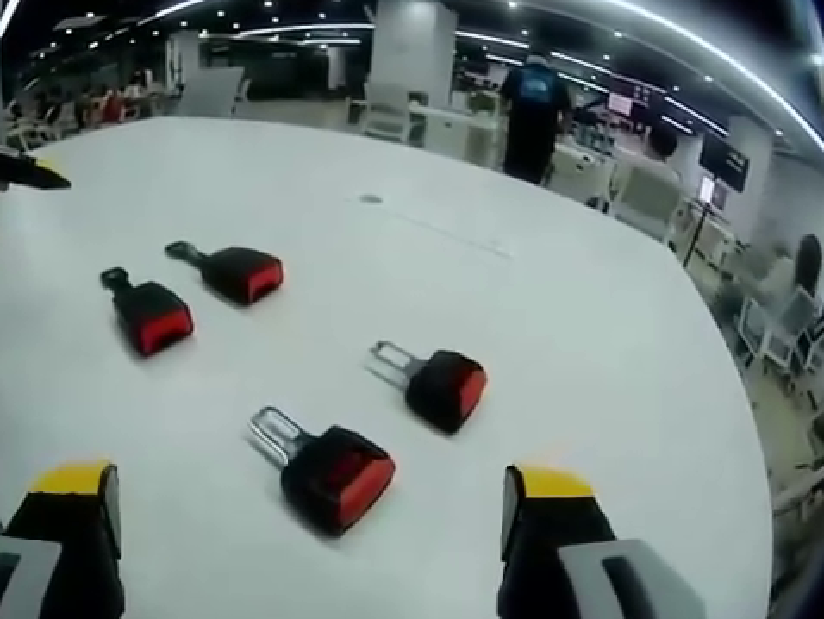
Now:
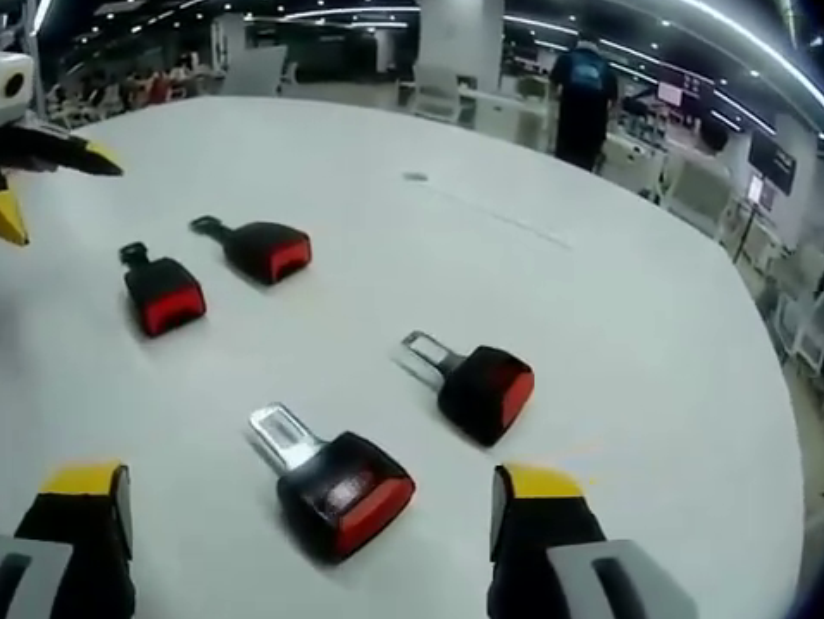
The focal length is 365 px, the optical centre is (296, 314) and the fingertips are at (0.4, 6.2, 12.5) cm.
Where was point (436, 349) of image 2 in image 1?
[400, 355]
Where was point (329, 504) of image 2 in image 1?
[330, 486]
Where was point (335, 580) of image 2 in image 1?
[337, 550]
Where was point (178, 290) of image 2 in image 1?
[167, 312]
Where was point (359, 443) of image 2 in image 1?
[346, 435]
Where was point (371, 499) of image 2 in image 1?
[362, 479]
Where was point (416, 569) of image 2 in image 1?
[403, 537]
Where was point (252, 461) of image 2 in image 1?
[253, 458]
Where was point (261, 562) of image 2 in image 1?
[273, 542]
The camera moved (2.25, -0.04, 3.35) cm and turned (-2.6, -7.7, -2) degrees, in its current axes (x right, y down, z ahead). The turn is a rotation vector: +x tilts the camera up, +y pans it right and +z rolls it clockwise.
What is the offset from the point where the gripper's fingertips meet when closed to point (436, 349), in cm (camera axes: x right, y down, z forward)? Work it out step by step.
In image 1: (400, 355)
Lens distortion: too large to triangulate
Estimated depth ≈ 24.0 cm
Right of the camera ≈ 9.7 cm
Down from the camera ≈ 2.4 cm
From the fingertips = (right, down, depth) - fingertips = (9.7, 2.4, 24.0) - (0.4, 6.2, 12.5) = (9.3, -3.8, 11.5) cm
Between the fingers? no
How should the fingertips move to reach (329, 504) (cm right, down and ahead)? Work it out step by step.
In image 1: (330, 486)
Lens distortion: large, but it mostly cancels out here
Corrected for the turn = (330, 486) rotated by (2.6, 7.7, 2) degrees = (373, 471)
Disparity in x = 373 - 329 = 44 px
Pixels from centre = 373 - 296 = 77 px
Depth = (focal length · move right - pixels from centre · move ahead) / disparity = (365 · 2.25 - 77 · 3.35) / 44 = (821.25 - 257.95) / 44 = 563.3 / 44 = 12.8 cm
Right of the camera ≈ 1.3 cm
Down from the camera ≈ 7.4 cm
From the fingertips = (right, down, depth) - fingertips = (1.3, 7.4, 12.8) - (0.4, 6.2, 12.5) = (0.9, 1.2, 0.3) cm
Between the fingers? maybe
